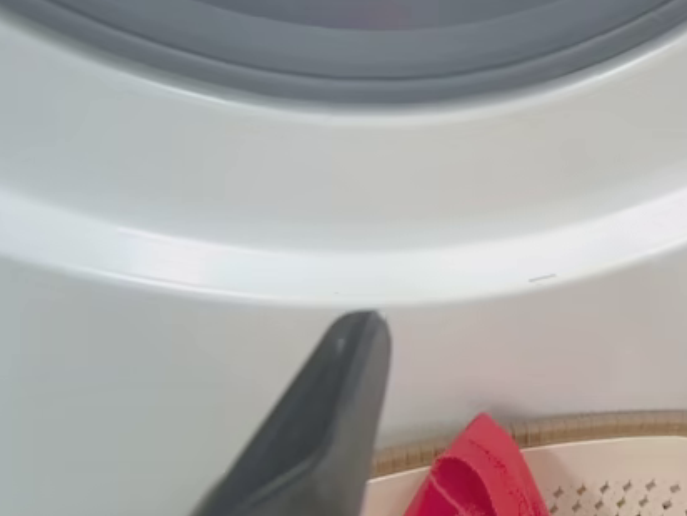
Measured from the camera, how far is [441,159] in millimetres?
269

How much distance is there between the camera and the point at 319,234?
0.292 m

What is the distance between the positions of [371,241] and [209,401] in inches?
4.01

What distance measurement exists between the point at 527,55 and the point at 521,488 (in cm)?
15.6

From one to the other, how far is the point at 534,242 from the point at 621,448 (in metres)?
0.128

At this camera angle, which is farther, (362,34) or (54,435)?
(54,435)

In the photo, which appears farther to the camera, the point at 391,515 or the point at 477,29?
the point at 391,515

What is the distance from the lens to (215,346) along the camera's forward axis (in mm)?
317

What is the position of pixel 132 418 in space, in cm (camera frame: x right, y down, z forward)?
(-8.1, 6.3, 35.7)

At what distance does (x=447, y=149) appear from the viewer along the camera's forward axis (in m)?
0.265

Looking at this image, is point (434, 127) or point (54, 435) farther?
point (54, 435)

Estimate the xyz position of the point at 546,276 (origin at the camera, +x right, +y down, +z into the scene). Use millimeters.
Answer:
(71, 7, 283)

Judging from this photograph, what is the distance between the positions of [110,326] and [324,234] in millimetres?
80

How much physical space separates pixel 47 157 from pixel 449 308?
0.137 meters

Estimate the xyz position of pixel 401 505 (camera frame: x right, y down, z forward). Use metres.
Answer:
(0.025, 0.102, 0.349)

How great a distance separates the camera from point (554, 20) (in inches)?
8.84

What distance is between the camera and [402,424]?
351 mm

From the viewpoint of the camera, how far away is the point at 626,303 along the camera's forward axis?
0.293m

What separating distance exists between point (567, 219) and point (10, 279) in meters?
0.183

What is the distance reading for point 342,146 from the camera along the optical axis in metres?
0.267

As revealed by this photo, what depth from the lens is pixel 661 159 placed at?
0.850 feet
